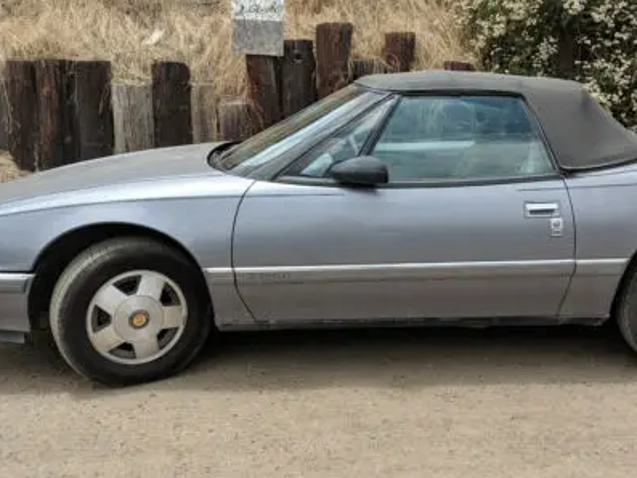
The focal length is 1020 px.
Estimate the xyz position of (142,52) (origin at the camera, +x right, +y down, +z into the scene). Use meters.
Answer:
(-1.62, -1.72, 9.53)

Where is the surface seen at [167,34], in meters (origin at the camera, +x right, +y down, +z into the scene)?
(-1.44, -1.95, 9.87)

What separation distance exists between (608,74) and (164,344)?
17.0ft

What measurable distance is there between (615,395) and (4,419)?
2.64 m

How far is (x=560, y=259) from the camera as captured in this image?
4579mm

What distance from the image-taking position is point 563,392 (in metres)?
4.53

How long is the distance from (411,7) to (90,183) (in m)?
5.72

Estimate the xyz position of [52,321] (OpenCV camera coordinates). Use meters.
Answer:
(-1.18, 0.37, 4.61)

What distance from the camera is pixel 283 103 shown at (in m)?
8.38

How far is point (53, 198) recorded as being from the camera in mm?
4734

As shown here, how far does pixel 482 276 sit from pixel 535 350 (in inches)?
27.7

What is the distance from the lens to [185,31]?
32.2ft

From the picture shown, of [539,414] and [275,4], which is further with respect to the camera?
[275,4]

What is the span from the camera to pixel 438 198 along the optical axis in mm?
4601

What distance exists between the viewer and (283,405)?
4.43 meters

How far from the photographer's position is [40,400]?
4.58m

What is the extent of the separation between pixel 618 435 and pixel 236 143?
8.76ft

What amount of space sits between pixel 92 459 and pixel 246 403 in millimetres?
753

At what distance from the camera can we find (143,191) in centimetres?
469

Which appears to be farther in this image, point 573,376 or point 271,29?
point 271,29

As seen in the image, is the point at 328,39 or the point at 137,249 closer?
the point at 137,249
